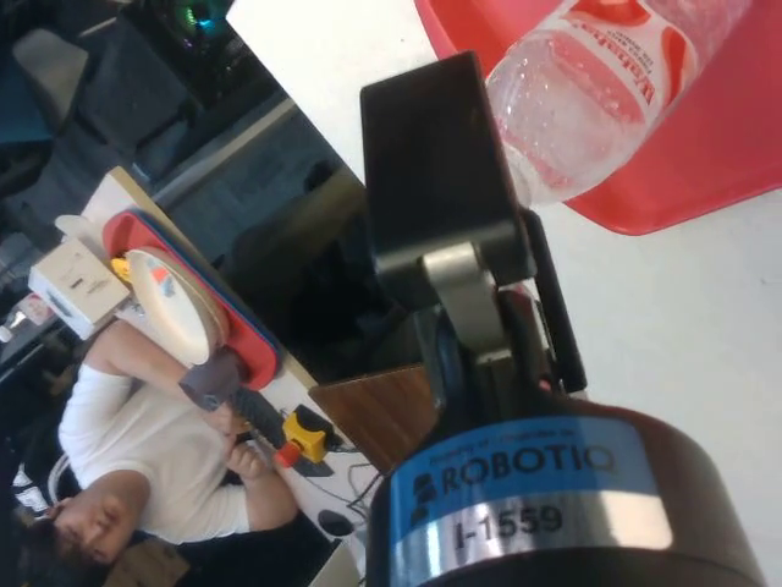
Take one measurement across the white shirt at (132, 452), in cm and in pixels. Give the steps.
Actual span ≈ 47.6 cm
Endpoints: (62, 422), (245, 501)
Span in pixels = √((245 - 62)² + (501 - 422)²) = 199 px
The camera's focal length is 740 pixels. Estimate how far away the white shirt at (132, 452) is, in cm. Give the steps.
Distance = focal length × actual span / span in pixels = 740 × 47.6 / 199 = 177.0 cm
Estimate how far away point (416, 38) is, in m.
0.54
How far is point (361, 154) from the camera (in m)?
0.67
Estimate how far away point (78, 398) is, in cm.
176.1
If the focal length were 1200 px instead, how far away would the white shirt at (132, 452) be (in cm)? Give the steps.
Distance = focal length × actual span / span in pixels = 1200 × 47.6 / 199 = 287.0 cm
